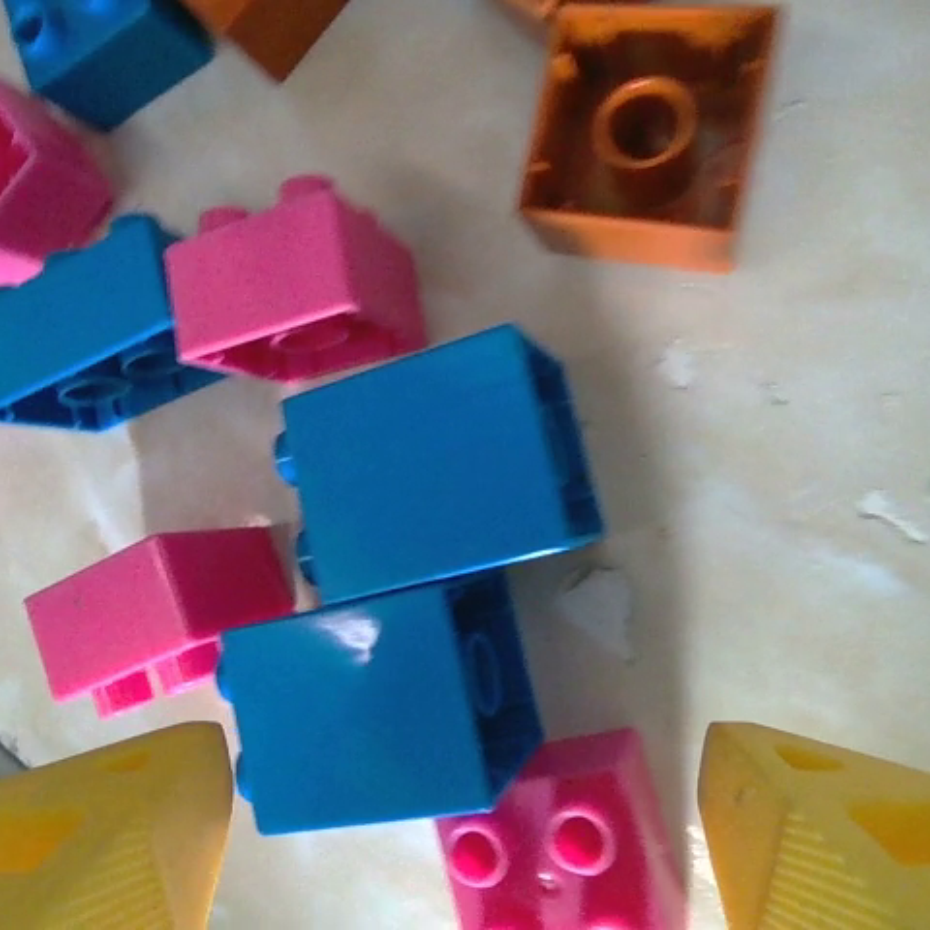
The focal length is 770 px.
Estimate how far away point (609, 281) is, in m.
0.130
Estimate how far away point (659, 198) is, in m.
0.113
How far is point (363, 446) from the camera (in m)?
0.109
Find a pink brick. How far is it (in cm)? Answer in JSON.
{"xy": [570, 853], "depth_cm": 10.8}
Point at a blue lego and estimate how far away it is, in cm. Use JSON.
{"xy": [70, 349], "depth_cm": 12.9}
